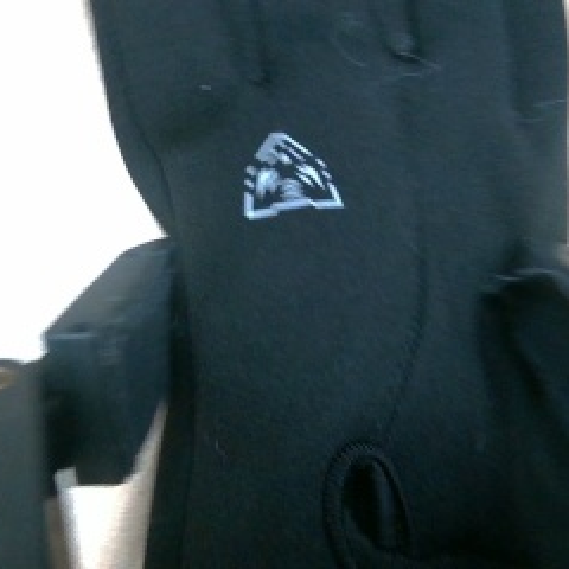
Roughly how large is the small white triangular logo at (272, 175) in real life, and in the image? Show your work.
True span ≈ 1.8 cm
Edges: (245, 179), (324, 168)
Span in the image = sqrt((324 - 245)^2 + (179 - 168)^2) = 80 px
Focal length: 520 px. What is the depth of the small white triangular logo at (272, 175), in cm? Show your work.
Distance from the camera = focal length * true span / span in the image = 520 * 1.8 / 80 = 11.7 cm
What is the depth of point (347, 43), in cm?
12.3
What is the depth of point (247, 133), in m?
0.114
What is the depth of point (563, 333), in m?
0.088
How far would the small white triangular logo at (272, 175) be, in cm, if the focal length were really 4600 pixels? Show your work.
Distance from the camera = focal length * true span / span in the image = 4600 * 1.8 / 80 = 103.5 cm
